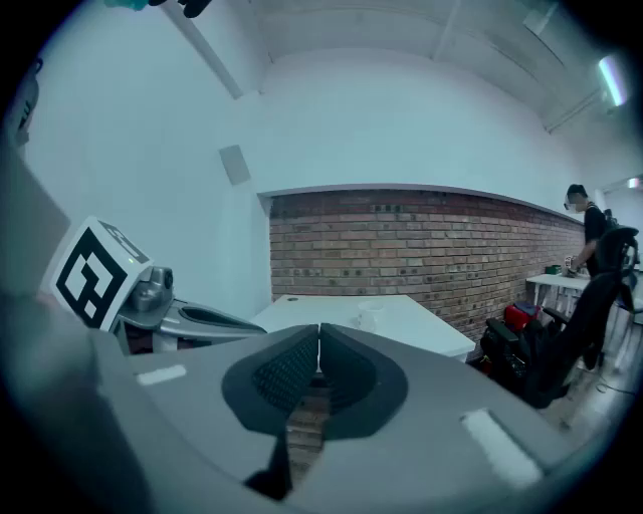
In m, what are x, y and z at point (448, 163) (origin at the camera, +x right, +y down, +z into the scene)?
(0.804, -0.582, 0.711)

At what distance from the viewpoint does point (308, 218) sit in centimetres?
97.7

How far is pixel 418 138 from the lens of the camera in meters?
0.735

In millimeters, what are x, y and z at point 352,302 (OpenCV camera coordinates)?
(169, 269, 819)

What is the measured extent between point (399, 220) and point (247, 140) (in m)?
1.120

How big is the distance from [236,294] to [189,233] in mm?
429

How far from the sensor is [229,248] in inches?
31.85

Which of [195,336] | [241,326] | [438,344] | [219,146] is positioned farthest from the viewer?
[219,146]

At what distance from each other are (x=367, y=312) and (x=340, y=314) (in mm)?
222

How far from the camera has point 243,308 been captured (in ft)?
2.672

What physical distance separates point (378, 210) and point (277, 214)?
669 mm

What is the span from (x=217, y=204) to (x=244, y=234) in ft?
0.737

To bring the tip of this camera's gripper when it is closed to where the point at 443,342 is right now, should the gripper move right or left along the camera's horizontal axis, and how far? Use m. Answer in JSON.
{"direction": "right", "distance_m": 0.378}

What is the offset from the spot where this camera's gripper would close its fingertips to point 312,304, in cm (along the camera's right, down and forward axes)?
(-4.2, 22.4, 70.8)

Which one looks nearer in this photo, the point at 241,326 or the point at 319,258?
the point at 241,326

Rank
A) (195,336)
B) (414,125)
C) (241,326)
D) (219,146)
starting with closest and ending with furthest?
1. (195,336)
2. (241,326)
3. (219,146)
4. (414,125)

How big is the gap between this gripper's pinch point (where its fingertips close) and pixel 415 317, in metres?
0.638

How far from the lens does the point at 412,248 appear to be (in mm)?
882

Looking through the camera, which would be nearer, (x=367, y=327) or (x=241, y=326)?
(x=241, y=326)

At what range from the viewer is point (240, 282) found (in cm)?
80.5

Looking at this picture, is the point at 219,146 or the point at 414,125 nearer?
the point at 219,146

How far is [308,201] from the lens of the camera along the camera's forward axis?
976mm

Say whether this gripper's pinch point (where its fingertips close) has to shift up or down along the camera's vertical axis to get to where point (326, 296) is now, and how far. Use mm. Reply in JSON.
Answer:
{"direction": "down", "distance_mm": 215}

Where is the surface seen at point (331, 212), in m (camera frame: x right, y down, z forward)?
(0.059, -0.273, 0.957)

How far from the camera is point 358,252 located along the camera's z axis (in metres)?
0.933

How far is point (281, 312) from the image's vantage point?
27.57 inches

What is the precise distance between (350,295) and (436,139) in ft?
3.945
